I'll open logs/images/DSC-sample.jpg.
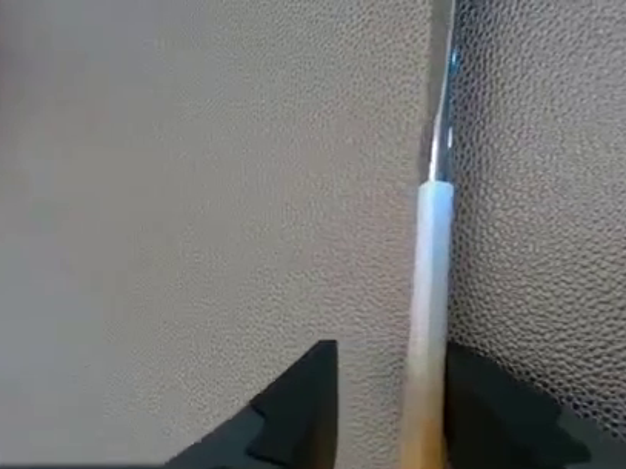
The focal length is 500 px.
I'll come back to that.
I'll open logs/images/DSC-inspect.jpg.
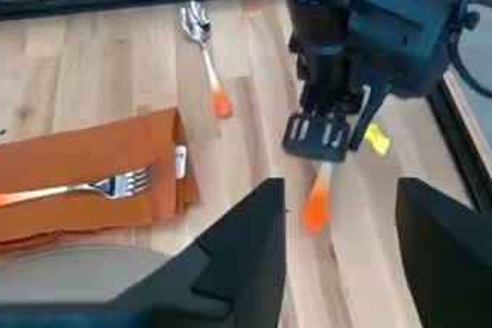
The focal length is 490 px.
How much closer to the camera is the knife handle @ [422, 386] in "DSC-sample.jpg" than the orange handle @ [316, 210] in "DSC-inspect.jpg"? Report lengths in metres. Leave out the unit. 0.353
